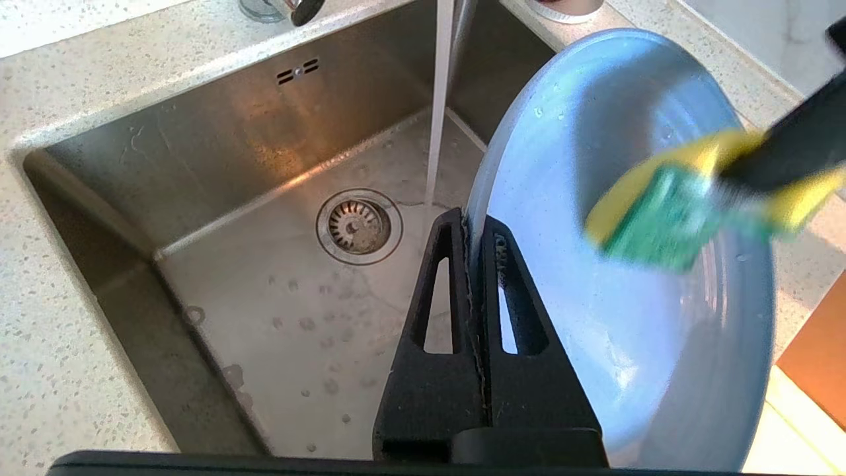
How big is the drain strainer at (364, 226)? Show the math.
Actual size: about 11.9 cm
Endpoints: (316, 226), (402, 226)
Size in the image = 402 - 316 = 86 px
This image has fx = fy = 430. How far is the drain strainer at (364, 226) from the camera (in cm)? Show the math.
Distance from the camera = focal length * actual size / size in the image = 430 * 11.9 / 86 = 59.5 cm
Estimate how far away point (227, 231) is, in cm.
58.5
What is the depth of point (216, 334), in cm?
52.8
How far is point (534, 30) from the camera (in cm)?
51.9
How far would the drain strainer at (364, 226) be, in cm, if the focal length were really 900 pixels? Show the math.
Distance from the camera = focal length * actual size / size in the image = 900 * 11.9 / 86 = 124.5 cm
